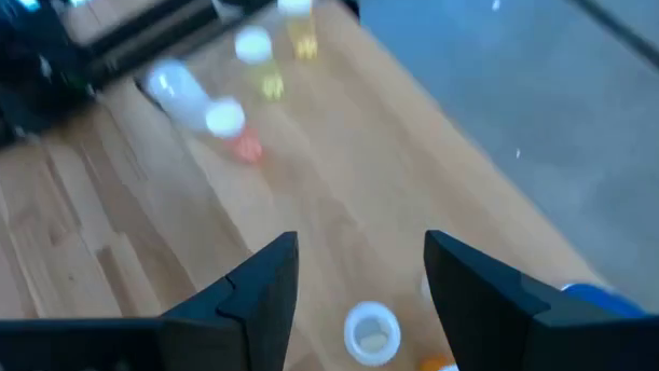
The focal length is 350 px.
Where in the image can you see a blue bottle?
(596, 298)

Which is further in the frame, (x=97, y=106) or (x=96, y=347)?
(x=97, y=106)

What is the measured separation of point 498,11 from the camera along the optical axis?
1.538 metres

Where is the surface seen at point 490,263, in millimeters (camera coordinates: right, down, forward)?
(37, 18, 81)

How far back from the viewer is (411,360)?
23.9 cm

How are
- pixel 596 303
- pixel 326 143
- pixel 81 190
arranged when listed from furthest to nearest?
pixel 81 190 > pixel 326 143 > pixel 596 303

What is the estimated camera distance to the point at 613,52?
1.423 meters

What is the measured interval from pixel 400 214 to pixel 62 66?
1.688ft

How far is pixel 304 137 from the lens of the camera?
0.978 ft

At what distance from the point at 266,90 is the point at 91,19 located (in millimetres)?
453

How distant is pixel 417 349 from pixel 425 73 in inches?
55.03

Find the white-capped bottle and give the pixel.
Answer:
(371, 330)

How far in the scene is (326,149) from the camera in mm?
293

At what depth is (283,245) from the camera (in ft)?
0.306

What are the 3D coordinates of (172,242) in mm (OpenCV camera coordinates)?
(-197, 71, 437)

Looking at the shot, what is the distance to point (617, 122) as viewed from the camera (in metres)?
1.323

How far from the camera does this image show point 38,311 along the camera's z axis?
425 millimetres

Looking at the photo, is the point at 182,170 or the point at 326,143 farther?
the point at 182,170

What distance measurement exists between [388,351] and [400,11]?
66.02 inches
